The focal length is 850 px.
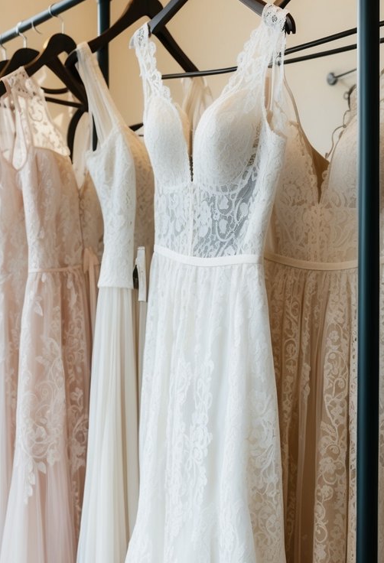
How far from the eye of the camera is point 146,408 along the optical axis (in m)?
1.60

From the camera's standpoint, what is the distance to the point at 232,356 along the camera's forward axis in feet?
4.63

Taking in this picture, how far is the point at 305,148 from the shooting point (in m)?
1.54

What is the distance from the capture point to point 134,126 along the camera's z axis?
2.54 metres

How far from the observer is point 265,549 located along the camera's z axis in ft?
4.42

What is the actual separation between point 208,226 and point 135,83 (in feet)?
8.19

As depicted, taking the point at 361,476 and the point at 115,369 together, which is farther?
the point at 115,369

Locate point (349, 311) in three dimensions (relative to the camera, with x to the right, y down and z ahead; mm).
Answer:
(268, 51, 1473)

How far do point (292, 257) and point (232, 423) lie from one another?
0.35 m

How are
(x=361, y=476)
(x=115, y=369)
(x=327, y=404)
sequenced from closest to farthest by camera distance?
(x=361, y=476), (x=327, y=404), (x=115, y=369)

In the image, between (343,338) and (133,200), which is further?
(133,200)

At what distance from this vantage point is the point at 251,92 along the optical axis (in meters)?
1.43

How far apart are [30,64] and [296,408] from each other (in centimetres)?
97

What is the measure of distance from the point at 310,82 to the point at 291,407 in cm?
145

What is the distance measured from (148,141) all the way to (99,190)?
25 centimetres

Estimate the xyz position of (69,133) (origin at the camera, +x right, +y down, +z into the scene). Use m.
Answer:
(-0.34, -0.41, 2.33)

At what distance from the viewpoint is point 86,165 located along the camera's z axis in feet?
6.47

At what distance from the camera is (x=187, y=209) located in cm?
155

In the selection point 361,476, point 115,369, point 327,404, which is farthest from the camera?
point 115,369

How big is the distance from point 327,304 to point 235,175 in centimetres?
28

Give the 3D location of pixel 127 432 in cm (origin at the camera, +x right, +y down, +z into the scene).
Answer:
(-13, 31, 174)

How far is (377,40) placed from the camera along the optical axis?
1.22 metres
